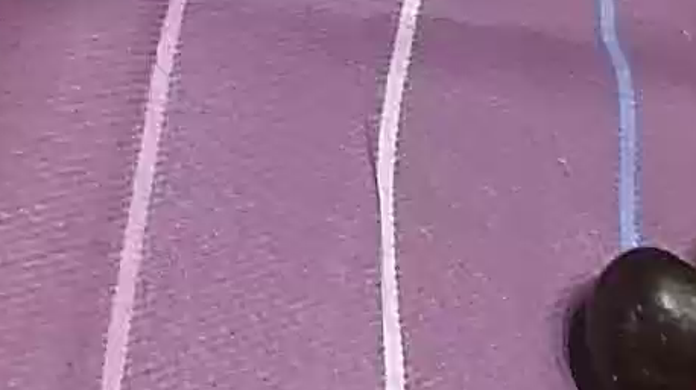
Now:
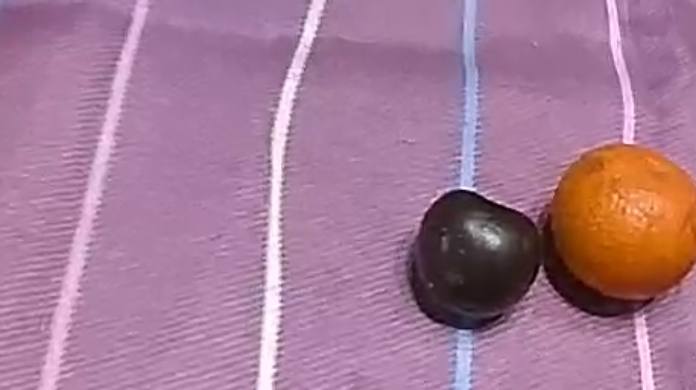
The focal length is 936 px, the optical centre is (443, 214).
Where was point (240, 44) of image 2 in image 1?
[323, 23]
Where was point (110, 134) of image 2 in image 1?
[151, 153]
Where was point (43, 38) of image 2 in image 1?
[51, 10]
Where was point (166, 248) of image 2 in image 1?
[243, 324]
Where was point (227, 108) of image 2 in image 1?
[312, 115]
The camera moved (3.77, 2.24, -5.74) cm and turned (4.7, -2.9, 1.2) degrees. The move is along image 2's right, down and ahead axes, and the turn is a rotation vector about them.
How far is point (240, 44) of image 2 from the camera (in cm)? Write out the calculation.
Match in image 1: (323, 23)
Lens distortion: small
Without the rotation = (323, 23) rotated by (-4.7, 2.9, -1.2) degrees = (369, 105)
Parallax in x = 369 − 240 = 129 px
Pixels from centre = 369 − 443 = -74 px
Depth = (focal length × move right − pixels from centre × move ahead) ÷ parallax = (936 × 3.77 − (-74) × (-5.74)) ÷ 129 = (3528.72 − 424.76) ÷ 129 = 3103.96 ÷ 129 = 24.1 cm
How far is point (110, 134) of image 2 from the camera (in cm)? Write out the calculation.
Match in image 1: (151, 153)
Lens distortion: too large to triangulate
Estimated depth ≈ 21.3 cm
